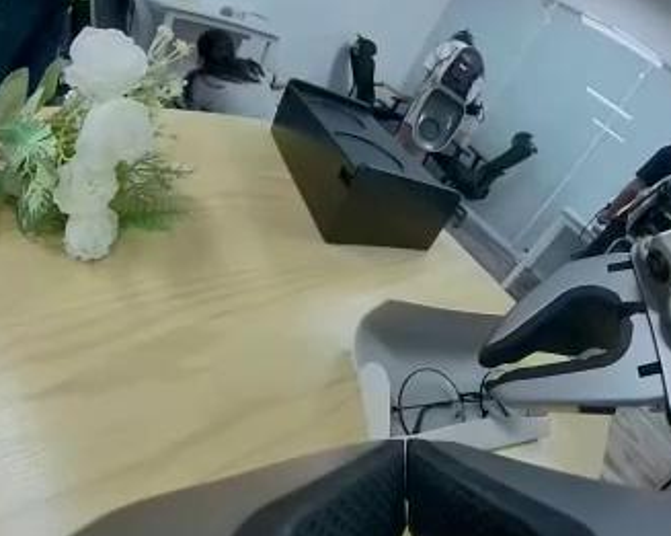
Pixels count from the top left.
| the surface at (294, 395) observed depth | 0.18 metres. |
| the surface at (376, 21) observed depth | 2.96 metres. |
| the surface at (559, 389) observed depth | 0.14 metres. |
| the surface at (589, 155) observed depth | 2.36 metres. |
| the surface at (392, 103) observed depth | 3.55 metres. |
| the surface at (353, 9) observed depth | 2.77 metres. |
| camera depth of the surface at (479, 179) | 2.66 metres. |
